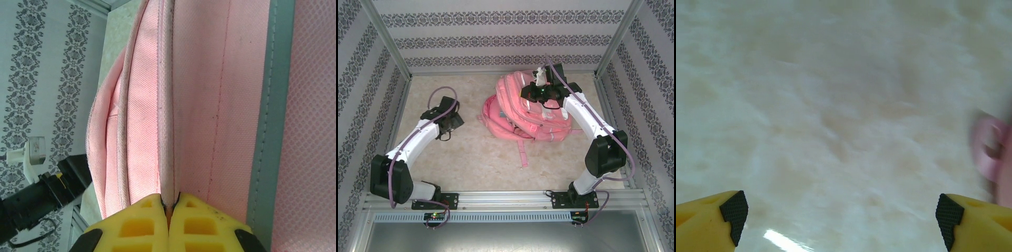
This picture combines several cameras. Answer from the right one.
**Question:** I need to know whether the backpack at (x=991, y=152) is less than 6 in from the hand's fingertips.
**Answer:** No

